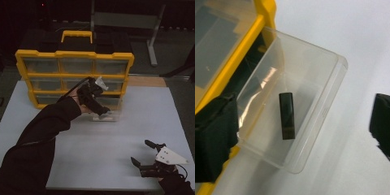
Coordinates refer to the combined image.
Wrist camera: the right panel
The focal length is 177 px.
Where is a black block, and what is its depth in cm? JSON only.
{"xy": [287, 116], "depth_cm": 22.2}
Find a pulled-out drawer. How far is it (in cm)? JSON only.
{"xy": [327, 93], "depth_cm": 15.7}
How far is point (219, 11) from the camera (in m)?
0.173
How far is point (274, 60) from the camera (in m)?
0.206
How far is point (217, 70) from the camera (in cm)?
15.0
